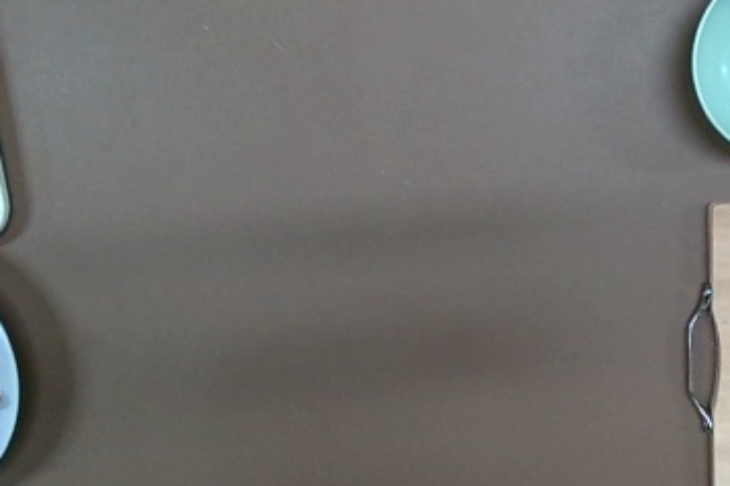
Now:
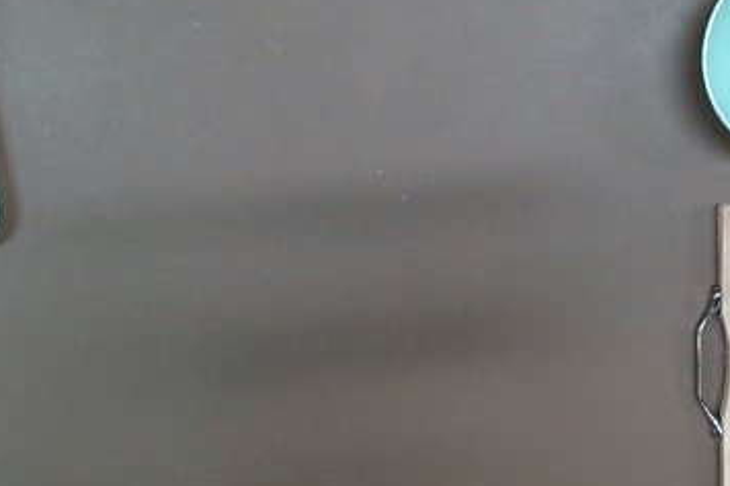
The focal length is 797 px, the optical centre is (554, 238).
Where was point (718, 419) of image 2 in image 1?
[708, 413]
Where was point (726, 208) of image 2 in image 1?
[716, 207]
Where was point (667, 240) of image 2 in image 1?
[659, 239]
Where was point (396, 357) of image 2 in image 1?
[396, 352]
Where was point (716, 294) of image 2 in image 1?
[706, 291]
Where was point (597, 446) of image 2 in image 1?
[591, 439]
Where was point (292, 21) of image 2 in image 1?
[298, 26]
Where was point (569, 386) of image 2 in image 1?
[563, 381]
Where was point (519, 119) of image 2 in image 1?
[517, 121]
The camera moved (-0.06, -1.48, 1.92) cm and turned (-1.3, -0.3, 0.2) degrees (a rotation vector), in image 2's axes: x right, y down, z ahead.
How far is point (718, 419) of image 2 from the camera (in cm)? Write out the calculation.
Match in image 1: (708, 413)
Lens distortion: small
With the camera's turn undone = (708, 413) rotated by (1.3, 0.3, -0.2) degrees = (712, 394)
Parallax in y = 394 − 419 = -25 px
Pixels from centre = 394 − 238 = 156 px
Depth = (focal length × move down − pixels from centre × move ahead) / parallax = (797 × (-1.48) − 156 × 1.92) / (-25) = (-1179.56 − 299.52) / (-25) = -1479.08 / (-25) = 59.2 cm
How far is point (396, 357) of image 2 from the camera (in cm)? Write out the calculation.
Match in image 1: (396, 352)
Lens distortion: small
With the camera's turn undone = (396, 352) rotated by (1.3, 0.3, -0.2) degrees = (401, 334)
Parallax in y = 334 − 357 = -23 px
Pixels from centre = 334 − 238 = 96 px
Depth = (focal length × move down − pixels from centre × move ahead) / parallax = (797 × (-1.48) − 96 × 1.92) / (-23) = (-1179.56 − 184.32) / (-23) = -1363.88 / (-23) = 59.3 cm
